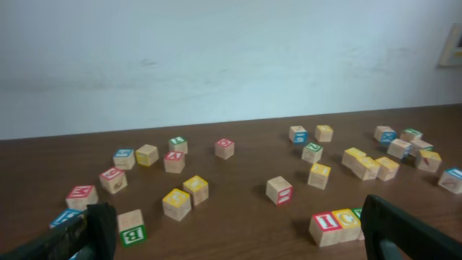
The true width of the cube at (177, 199) is 4.4cm.
From the lens, the cube at (177, 199) is about 35.3cm away.
